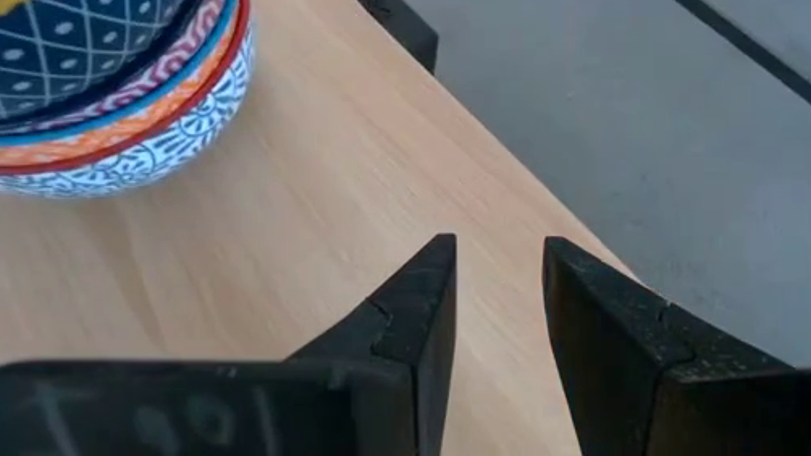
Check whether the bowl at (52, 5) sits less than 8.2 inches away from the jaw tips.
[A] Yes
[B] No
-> A
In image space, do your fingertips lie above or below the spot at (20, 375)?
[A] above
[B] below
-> A
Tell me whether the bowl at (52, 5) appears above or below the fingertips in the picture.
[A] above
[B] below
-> A
